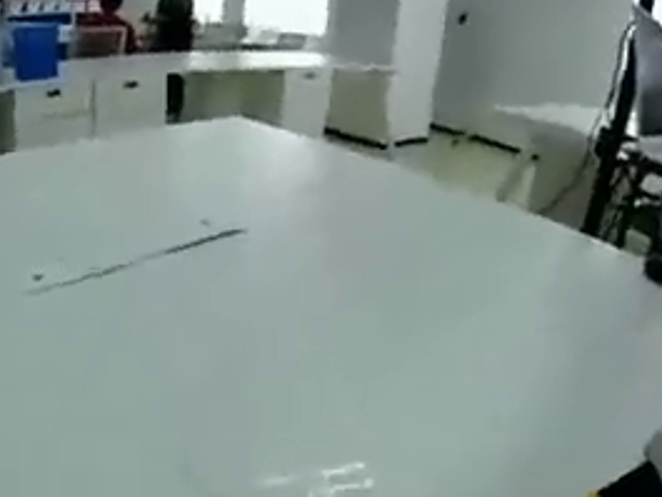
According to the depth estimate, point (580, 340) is 49.7 centimetres from the camera.
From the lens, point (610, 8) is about 372.1 centimetres away.
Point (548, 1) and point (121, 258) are 463.8 centimetres apart.
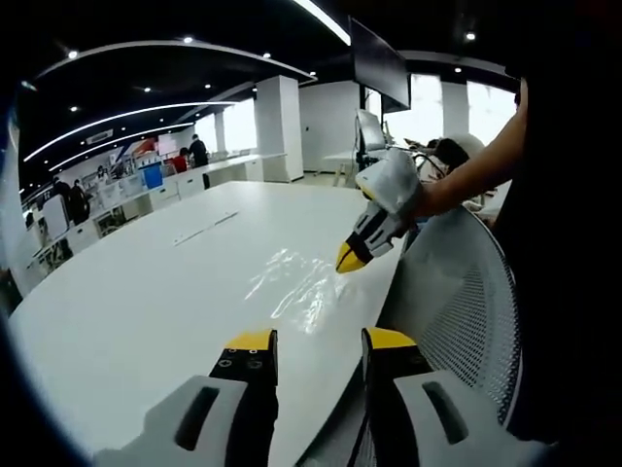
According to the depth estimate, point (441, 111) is 325.1 centimetres from the camera.
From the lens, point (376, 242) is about 29.0 centimetres away.
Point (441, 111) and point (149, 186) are 529.0 centimetres apart.
